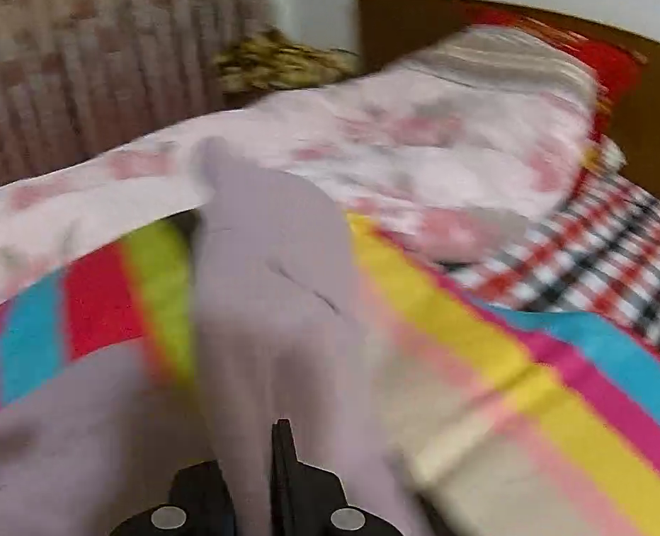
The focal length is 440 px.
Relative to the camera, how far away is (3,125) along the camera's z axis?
1.26m

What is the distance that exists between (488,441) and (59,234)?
1.937ft

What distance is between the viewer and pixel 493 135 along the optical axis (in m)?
0.89

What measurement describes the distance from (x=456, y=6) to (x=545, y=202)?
100.0 cm

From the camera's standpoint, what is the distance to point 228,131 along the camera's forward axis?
3.185ft

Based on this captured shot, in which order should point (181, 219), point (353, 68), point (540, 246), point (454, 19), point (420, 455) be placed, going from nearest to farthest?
point (420, 455), point (181, 219), point (540, 246), point (454, 19), point (353, 68)

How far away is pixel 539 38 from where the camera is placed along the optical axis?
98.8 cm

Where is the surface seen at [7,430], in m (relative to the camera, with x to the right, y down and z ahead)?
(-0.204, 0.101, 0.205)

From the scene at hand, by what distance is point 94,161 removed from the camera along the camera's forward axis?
781 mm

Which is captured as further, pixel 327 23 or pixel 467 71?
pixel 327 23

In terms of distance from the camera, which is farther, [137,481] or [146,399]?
[146,399]

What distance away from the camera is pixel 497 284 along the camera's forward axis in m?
0.67

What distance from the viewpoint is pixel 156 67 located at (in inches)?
64.95

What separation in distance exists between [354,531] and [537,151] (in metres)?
0.94

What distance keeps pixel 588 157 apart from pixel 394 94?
0.57 m

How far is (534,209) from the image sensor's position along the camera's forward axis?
2.595 feet

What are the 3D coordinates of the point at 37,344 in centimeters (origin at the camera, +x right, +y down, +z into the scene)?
(-21.7, 5.3, 26.5)

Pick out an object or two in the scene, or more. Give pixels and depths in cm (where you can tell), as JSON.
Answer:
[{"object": "pants", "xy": [281, 311]}, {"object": "striped bedcover", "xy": [600, 425], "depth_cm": 22.8}, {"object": "floral quilt", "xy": [104, 198], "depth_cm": 58.6}]
